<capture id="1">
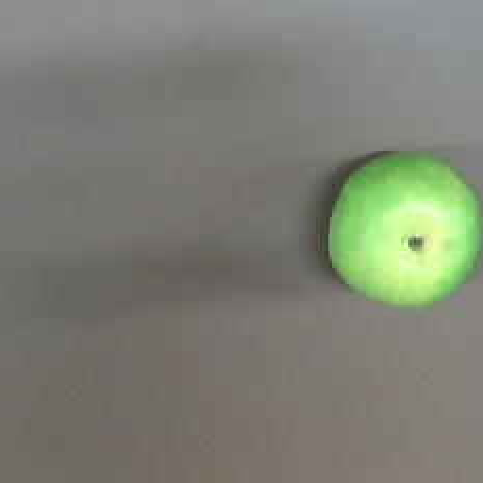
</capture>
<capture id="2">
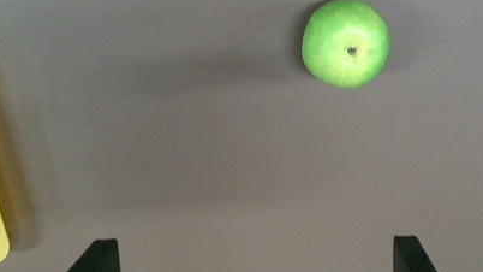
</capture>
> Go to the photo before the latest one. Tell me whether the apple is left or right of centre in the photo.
right
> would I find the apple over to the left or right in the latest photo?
right
